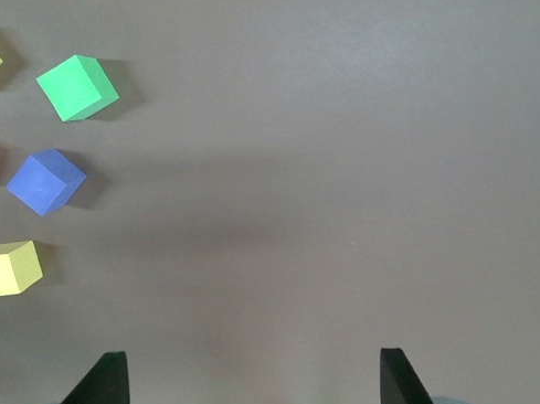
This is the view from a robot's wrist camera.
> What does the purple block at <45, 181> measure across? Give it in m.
About 0.073 meters.
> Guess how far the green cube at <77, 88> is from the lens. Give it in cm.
I'd say 52.9 centimeters.
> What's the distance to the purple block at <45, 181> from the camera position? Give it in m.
Close to 0.558 meters.
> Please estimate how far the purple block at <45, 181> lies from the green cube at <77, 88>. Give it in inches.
Best guess: 5.1 inches.
